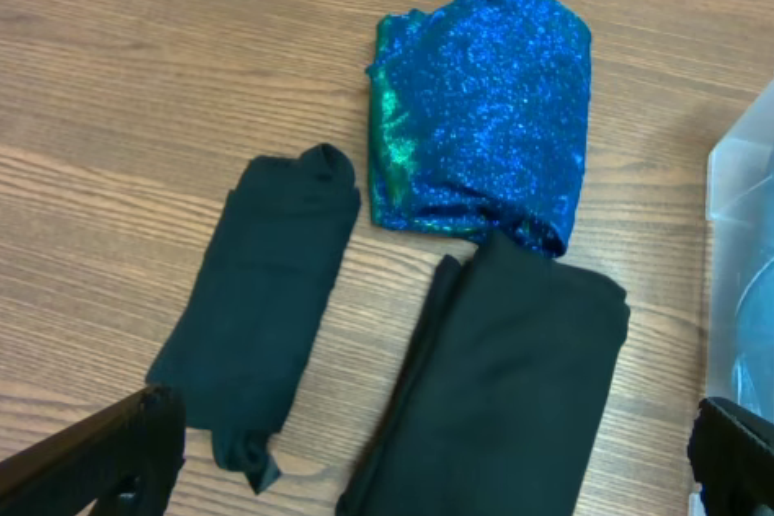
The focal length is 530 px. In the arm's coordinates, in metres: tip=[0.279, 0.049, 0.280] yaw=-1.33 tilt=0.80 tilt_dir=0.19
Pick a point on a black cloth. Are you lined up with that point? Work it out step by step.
Black cloth: at (235, 350)
Going straight down, the gripper lands at: (410, 416)
Offset right in the image ≈ -0.117 m
Offset up in the image ≈ 0.040 m
Image right, in the arm's axes = (cos(yaw), sin(yaw)) = (cos(-1.33), sin(-1.33)) = (0.238, -0.971)
Image up, in the arm's axes = (-sin(yaw), cos(yaw)) = (0.971, 0.238)
Move = offset right × image right + offset up × image up = -0.117 × (0.238, -0.971) + 0.040 × (0.971, 0.238) = (0.011, 0.123) m
New position = tip + move = (0.279, 0.049) + (0.011, 0.123) = (0.290, 0.172) m
Length of the move = √(0.011² + 0.123²) = 0.123 m
Lined up (within 0.02 m)? 0.123 ≥ 0.02, so no
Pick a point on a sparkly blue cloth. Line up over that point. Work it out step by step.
Sparkly blue cloth: at (479, 71)
Going straight down, the gripper lands at: (410, 416)
Offset right in the image ≈ 0.041 m
Offset up in the image ≈ 0.232 m
Image right, in the arm's axes = (cos(yaw), sin(yaw)) = (cos(-1.33), sin(-1.33)) = (0.238, -0.971)
Image up, in the arm's axes = (-sin(yaw), cos(yaw)) = (0.971, 0.238)
Move = offset right × image right + offset up × image up = 0.041 × (0.238, -0.971) + 0.232 × (0.971, 0.238) = (0.235, 0.015) m
New position = tip + move = (0.279, 0.049) + (0.235, 0.015) = (0.514, 0.064) m
Length of the move = √(0.235² + 0.015²) = 0.235 m
Lined up already (within 0.02 m)? 0.235 ≥ 0.02, so no
